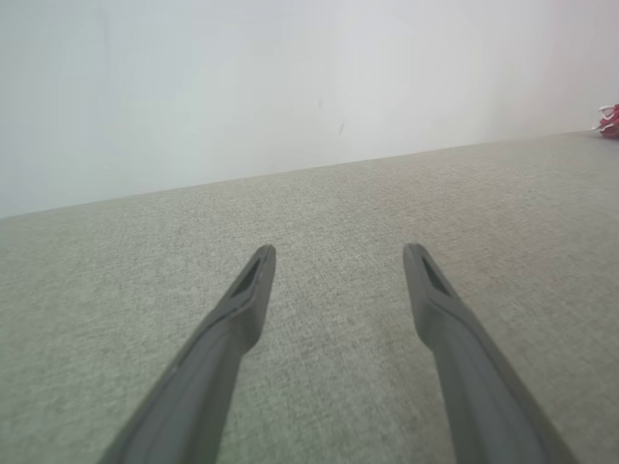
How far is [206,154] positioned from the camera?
1.436 feet

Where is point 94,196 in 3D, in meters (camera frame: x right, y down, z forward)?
(-0.272, -0.045, 0.415)

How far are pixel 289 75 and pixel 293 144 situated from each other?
0.092 m

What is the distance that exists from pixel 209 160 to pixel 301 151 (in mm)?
133

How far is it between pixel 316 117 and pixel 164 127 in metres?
0.204

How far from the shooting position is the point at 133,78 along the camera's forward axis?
37.0 cm

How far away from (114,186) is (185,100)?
0.143m

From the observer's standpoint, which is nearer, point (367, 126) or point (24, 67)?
point (24, 67)

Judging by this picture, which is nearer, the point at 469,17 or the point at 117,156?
the point at 117,156

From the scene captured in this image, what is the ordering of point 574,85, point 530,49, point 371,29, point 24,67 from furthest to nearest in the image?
point 574,85
point 530,49
point 371,29
point 24,67

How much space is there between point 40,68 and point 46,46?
0.077 feet

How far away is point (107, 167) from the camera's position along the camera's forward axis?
0.405m

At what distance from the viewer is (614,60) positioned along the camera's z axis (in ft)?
2.071

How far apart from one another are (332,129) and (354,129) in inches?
1.49

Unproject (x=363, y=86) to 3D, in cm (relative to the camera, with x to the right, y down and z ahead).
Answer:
(8.1, -21.8, 46.8)

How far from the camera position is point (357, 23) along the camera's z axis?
1.387ft

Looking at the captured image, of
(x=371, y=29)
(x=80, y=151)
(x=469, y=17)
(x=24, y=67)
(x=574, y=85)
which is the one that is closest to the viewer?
(x=24, y=67)

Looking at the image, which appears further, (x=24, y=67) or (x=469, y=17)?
(x=469, y=17)

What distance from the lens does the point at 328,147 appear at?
1.625 feet

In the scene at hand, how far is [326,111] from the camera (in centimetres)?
46.7

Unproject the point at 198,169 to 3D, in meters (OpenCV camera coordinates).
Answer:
(-0.151, -0.086, 0.444)

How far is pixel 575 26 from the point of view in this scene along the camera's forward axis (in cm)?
54.9

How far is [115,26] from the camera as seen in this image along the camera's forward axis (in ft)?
1.124
